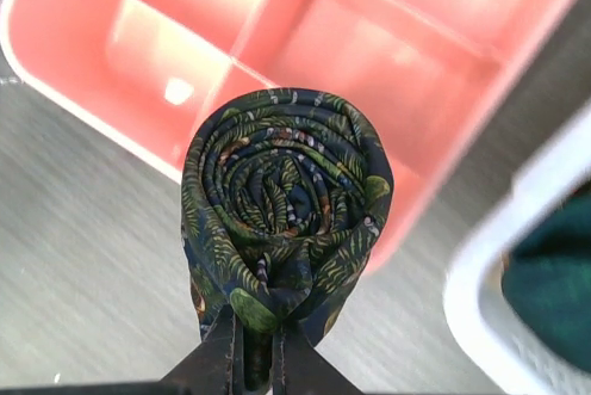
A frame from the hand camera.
The fabric at <287, 186> — depth? Reply in plain English. Maybe 0.148 metres.
Any idea how wide the fabric at <287, 186> is? Reply in plain English. It's about 0.060 metres across.
